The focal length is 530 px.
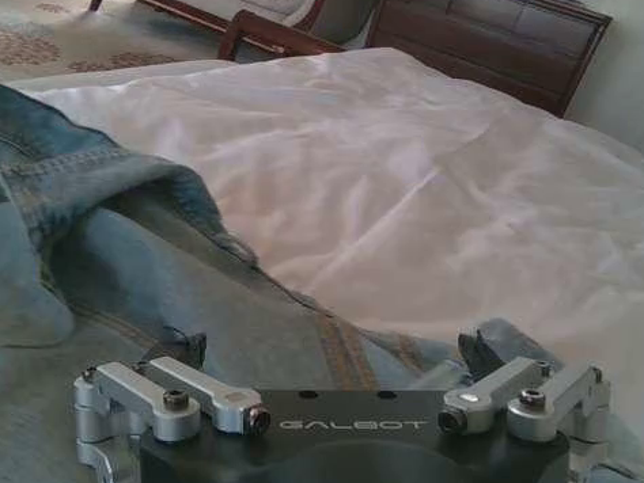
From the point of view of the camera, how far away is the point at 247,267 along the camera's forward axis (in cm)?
40.6

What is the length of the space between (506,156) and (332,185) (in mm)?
454

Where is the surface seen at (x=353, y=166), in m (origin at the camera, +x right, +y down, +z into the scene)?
(0.042, -0.099, 0.691)

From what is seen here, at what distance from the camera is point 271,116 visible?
31.01 inches

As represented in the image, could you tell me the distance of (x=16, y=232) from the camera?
336 millimetres

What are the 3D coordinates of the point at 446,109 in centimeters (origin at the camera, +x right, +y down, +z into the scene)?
(25.5, -27.3, 108.6)

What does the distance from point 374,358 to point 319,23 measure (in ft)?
9.345

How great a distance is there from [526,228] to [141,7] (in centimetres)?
403.2

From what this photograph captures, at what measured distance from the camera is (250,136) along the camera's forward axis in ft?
2.272

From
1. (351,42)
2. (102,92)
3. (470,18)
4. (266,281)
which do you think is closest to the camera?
(266,281)

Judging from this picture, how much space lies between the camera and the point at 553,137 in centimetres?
117.4

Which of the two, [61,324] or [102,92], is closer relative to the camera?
[61,324]

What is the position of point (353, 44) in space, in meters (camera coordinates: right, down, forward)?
(0.207, -1.280, 3.386)

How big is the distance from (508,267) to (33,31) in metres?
3.041

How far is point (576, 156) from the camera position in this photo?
1088 mm

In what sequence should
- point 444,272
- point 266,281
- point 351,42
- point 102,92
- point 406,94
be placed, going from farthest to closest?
1. point 351,42
2. point 406,94
3. point 102,92
4. point 444,272
5. point 266,281

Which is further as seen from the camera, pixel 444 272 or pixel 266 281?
pixel 444 272

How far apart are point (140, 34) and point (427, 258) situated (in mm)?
3284

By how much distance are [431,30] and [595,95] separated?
3.443 ft

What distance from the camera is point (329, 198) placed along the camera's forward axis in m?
0.606

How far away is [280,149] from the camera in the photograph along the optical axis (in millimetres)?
672

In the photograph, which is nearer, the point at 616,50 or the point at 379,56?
the point at 379,56

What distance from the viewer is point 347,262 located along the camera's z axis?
0.510 meters
